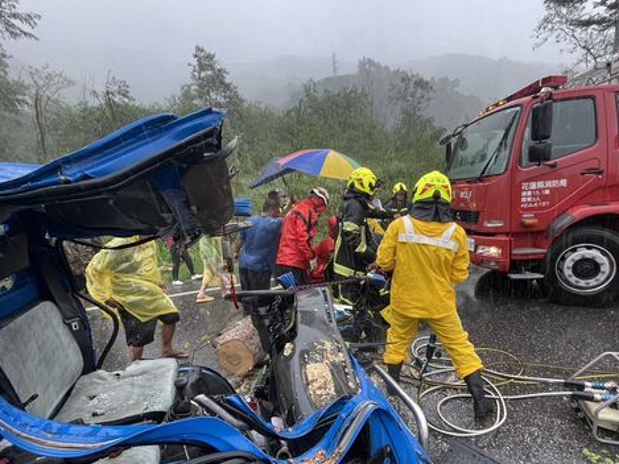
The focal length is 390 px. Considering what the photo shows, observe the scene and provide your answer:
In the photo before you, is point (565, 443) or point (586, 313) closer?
point (565, 443)

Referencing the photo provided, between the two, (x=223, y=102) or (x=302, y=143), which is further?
(x=223, y=102)

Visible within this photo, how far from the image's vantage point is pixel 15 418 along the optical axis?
1.25 metres

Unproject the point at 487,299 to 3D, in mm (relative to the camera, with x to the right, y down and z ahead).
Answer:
(2454, 935, 5176)

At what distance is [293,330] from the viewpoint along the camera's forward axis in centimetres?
244

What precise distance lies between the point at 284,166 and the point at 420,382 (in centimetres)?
483

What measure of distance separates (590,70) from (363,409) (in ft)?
20.2

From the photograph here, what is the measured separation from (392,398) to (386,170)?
1544 cm

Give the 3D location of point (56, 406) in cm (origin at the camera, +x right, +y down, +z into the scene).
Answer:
(-131, 91, 210)

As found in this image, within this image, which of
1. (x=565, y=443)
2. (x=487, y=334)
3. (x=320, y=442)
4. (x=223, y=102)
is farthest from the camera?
(x=223, y=102)

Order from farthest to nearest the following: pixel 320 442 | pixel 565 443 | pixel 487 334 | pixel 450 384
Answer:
pixel 487 334 > pixel 450 384 > pixel 565 443 > pixel 320 442

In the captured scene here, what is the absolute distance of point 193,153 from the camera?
1.56 meters

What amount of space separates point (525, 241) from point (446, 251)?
2.32 metres

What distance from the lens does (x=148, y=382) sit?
2.28m

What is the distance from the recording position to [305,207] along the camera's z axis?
14.2ft

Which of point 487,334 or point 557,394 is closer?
point 557,394

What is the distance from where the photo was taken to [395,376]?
3.10m

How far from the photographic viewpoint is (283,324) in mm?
2675

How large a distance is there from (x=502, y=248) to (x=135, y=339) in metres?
4.11

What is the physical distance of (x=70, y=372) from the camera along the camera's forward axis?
2313 millimetres

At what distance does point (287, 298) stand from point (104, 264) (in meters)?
1.86

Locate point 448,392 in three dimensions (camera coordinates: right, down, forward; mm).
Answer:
(1174, 1356, 3178)

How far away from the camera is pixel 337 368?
194 centimetres
